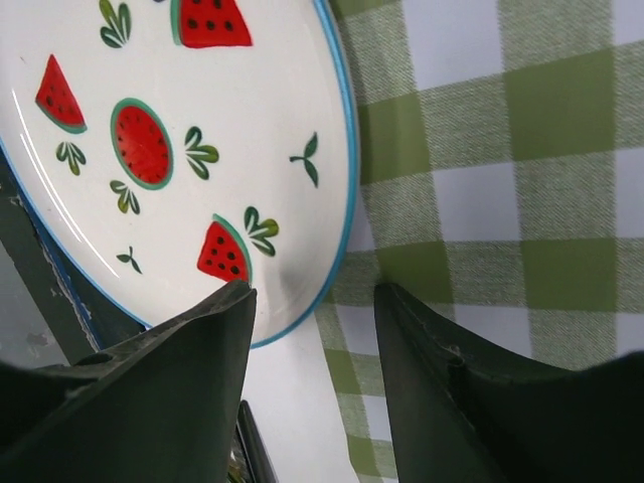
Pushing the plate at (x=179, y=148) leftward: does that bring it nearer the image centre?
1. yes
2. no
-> 2. no
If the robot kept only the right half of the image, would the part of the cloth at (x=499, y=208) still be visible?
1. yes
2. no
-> 1. yes
